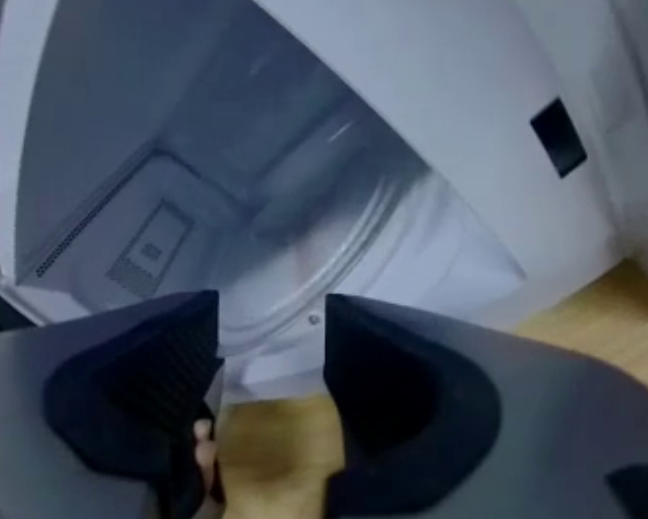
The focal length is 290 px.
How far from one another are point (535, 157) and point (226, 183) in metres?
0.395

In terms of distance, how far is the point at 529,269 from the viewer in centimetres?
10.1

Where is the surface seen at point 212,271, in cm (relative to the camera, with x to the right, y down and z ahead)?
(-13.0, 1.9, 34.4)

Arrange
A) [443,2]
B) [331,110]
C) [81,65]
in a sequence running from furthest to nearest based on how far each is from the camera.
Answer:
[331,110] > [81,65] > [443,2]

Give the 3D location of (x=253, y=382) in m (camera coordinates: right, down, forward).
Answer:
(-0.045, 0.085, 0.203)

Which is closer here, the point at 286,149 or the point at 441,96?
the point at 441,96

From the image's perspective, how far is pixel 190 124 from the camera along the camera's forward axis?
1.074 ft

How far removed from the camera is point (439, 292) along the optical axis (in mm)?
136

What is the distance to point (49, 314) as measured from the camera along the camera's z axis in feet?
0.646

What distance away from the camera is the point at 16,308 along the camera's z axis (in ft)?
0.585

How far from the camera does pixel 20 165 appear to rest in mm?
79

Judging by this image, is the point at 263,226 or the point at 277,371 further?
the point at 263,226

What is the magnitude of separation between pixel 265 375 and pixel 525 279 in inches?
6.25

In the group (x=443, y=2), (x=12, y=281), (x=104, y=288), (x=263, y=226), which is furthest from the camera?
(x=263, y=226)

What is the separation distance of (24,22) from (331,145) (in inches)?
11.93

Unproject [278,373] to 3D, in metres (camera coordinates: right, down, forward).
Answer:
(-0.026, 0.072, 0.192)

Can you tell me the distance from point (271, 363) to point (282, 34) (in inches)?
11.71

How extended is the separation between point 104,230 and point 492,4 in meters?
0.353

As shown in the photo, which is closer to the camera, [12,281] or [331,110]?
[12,281]

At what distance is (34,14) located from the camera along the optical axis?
3.7cm

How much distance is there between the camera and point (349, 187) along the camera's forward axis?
0.833ft

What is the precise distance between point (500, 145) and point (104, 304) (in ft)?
1.017

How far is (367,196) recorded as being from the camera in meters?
0.228
